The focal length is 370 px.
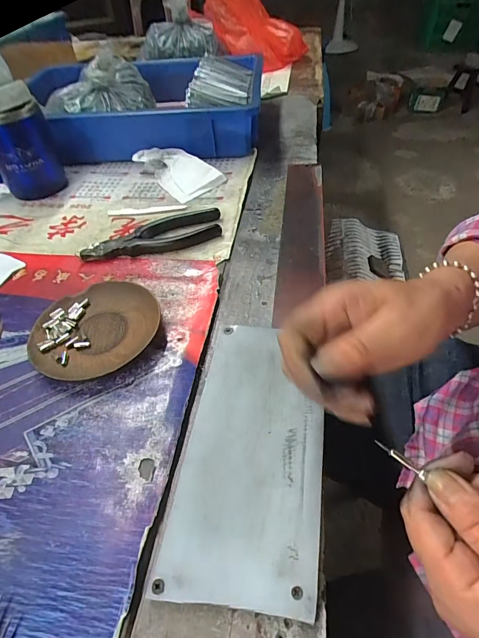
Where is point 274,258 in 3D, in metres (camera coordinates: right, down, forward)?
(0.039, -0.066, 0.404)

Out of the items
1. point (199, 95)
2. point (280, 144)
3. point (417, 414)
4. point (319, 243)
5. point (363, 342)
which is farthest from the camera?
point (280, 144)

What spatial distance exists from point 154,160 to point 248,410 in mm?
421

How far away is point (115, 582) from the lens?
0.705ft

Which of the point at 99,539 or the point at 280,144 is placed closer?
the point at 99,539

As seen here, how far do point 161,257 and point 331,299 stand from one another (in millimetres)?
243

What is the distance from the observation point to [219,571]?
0.690 feet

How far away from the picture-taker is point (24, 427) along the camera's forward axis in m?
0.288

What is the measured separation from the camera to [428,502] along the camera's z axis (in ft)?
0.636

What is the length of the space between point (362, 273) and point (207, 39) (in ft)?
2.448

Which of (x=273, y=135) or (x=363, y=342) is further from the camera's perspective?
(x=273, y=135)

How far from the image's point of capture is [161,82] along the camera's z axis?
756 mm

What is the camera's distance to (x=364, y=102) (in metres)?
2.222

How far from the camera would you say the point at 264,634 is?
0.197 m

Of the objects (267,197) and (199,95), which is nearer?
(267,197)

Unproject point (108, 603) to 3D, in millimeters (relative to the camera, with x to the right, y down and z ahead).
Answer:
(-74, 161, 208)

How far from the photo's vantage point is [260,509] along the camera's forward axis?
0.231m

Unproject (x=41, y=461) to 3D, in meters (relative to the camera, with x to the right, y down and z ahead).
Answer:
(-0.144, 0.104, 0.269)

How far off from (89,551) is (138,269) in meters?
0.268

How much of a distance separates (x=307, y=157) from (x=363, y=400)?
44.7cm

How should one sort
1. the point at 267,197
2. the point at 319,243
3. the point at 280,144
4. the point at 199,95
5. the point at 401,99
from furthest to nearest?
the point at 401,99
the point at 280,144
the point at 199,95
the point at 267,197
the point at 319,243

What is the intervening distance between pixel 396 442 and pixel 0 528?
411 millimetres

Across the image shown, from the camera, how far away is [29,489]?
0.256 m
